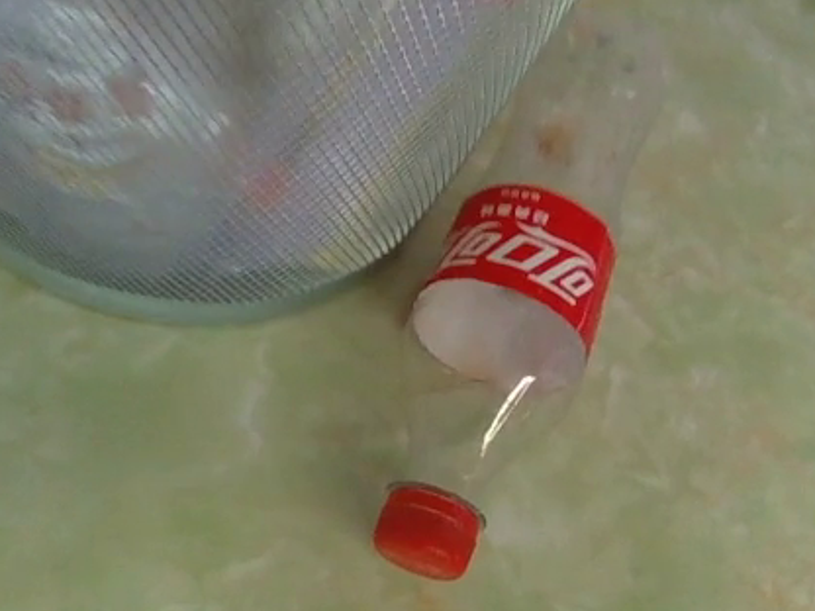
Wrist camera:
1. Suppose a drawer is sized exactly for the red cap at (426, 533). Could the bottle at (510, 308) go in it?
no
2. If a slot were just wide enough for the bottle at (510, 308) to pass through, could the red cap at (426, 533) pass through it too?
yes
